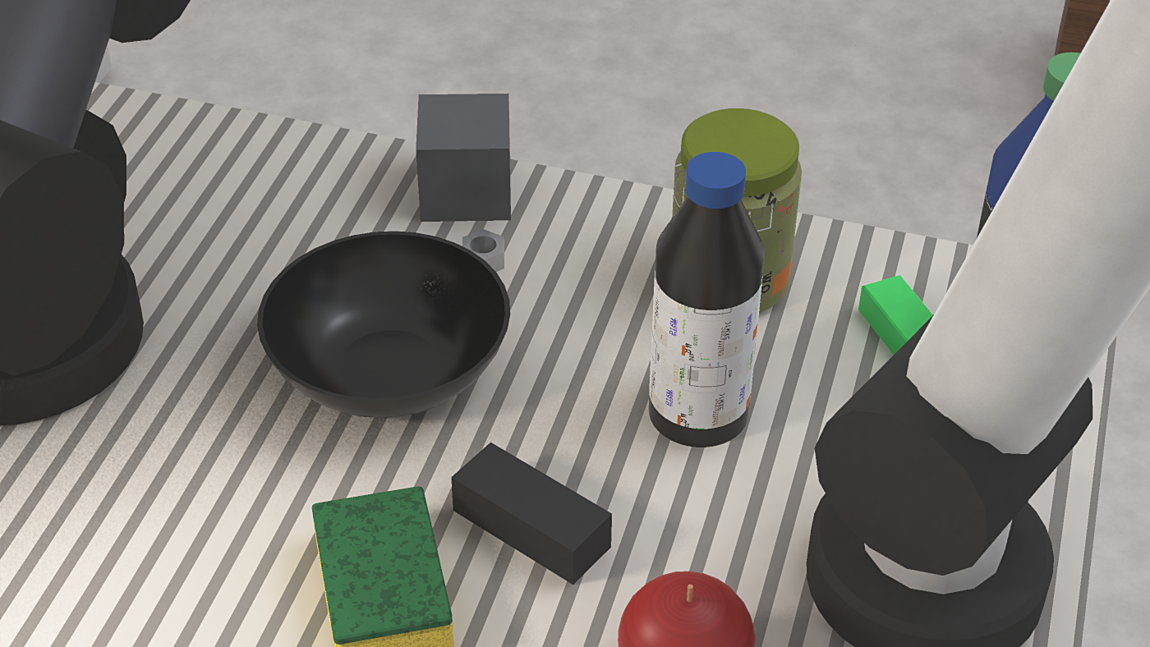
The distance between the lens and the block near <531, 512> is 96.6 cm.
The estimated distance from the spot at <778, 390> to the cube near <463, 157> is 24.5 cm.
Comparing how far the cube near <463, 157> and the sponge near <382, 571> are from the camera, the farther is the cube.
The estimated depth of the spot at <751, 555> from the camera is 98.0 cm.
The spot at <455, 263> has a depth from the camera of 109.7 cm.
